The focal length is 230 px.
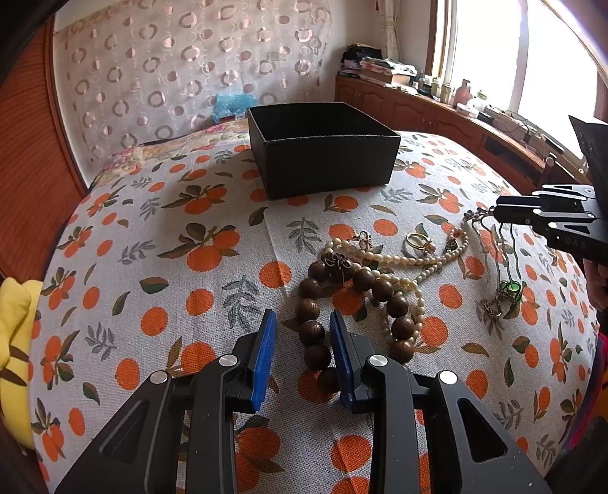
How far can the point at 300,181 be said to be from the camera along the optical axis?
194mm

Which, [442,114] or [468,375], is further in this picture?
[442,114]

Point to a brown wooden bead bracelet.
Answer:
(357, 304)

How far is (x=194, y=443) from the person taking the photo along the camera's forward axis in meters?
0.041

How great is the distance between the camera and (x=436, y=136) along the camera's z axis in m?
0.370

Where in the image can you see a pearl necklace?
(414, 258)

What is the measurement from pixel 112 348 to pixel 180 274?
7.4 cm

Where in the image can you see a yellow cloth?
[15,312]

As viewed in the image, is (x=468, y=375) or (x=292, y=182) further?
(x=292, y=182)

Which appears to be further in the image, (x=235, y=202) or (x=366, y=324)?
(x=235, y=202)

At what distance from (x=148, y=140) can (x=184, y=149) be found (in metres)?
0.955

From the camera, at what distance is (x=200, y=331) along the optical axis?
0.124m

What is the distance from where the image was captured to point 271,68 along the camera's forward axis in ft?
4.794

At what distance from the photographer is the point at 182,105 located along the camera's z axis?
55.06 inches

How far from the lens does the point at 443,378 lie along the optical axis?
0.204 feet

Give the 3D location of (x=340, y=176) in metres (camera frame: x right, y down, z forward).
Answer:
(0.033, -0.075, 0.201)

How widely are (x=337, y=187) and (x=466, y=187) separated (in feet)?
0.625

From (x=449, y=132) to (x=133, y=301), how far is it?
154.8cm

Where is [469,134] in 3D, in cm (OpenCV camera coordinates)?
(92.1, -69.4, 91.9)

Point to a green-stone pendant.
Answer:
(509, 289)

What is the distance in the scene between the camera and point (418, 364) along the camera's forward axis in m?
0.113

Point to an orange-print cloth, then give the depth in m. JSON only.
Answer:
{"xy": [160, 243], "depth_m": 0.166}
